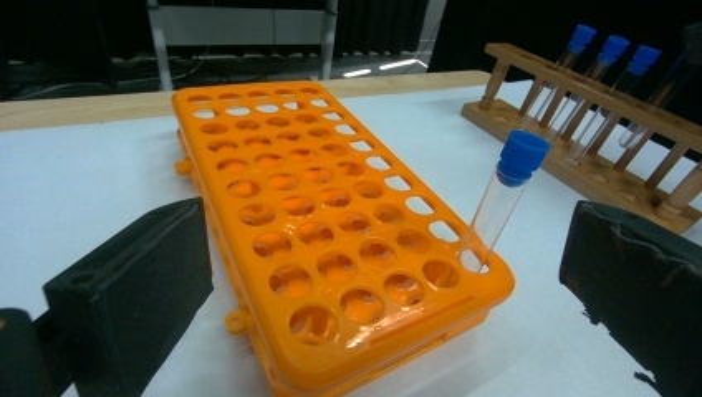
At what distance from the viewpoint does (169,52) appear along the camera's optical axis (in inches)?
73.32

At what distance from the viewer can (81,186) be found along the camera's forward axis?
24.9 centimetres

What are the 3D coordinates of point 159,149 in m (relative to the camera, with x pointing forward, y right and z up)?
(0.294, -0.157, 0.041)

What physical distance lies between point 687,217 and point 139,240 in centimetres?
41.5

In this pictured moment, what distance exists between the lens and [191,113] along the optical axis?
25.2 centimetres

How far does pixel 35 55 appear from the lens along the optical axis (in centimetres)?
144.7

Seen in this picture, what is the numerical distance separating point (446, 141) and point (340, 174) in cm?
19.7

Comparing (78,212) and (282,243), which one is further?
(78,212)

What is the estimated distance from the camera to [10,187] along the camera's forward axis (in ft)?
0.779

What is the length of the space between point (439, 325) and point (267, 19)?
1703mm

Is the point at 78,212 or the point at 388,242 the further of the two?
the point at 78,212

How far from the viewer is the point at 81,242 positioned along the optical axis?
0.213 meters

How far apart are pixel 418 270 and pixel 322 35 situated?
5.821 feet

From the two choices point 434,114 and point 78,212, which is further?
point 434,114

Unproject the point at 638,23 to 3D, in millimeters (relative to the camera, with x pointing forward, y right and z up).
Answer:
(881, 709, 433)

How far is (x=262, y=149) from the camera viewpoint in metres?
0.231

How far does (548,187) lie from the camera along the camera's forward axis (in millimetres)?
341

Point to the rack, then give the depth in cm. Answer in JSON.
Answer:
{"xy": [480, 286], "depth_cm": 17.1}
